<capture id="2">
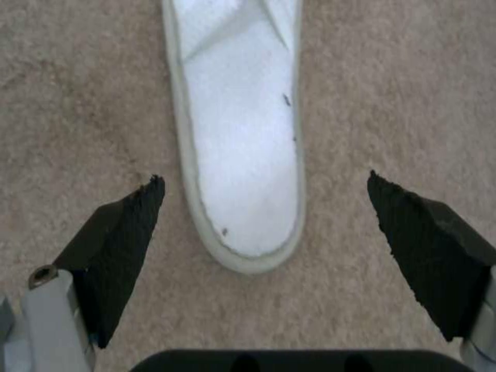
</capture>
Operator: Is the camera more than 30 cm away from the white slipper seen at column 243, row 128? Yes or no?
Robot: no
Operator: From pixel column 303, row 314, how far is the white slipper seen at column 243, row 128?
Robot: around 11.9 cm
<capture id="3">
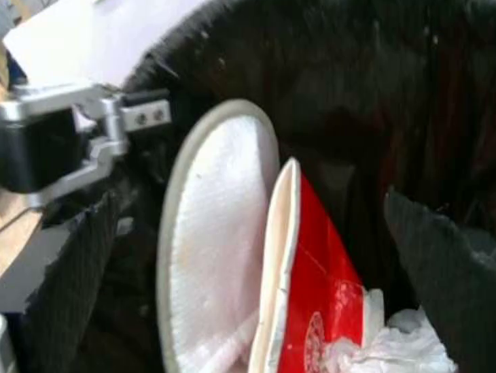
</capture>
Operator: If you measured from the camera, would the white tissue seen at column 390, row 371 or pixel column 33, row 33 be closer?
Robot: the white tissue seen at column 390, row 371
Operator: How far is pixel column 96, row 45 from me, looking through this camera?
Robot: around 55.5 cm
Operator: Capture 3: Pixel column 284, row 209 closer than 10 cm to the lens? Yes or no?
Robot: no
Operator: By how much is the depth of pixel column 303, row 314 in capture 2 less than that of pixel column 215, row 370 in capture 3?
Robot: 3.1 cm
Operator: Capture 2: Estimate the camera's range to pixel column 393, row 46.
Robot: around 25.6 cm
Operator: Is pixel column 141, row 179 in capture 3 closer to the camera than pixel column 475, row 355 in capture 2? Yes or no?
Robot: no
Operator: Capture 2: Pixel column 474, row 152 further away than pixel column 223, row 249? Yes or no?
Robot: yes
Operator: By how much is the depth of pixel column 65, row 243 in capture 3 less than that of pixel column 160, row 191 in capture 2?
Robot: 3.0 cm
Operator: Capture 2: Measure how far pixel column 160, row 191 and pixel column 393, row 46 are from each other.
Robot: around 25.8 cm
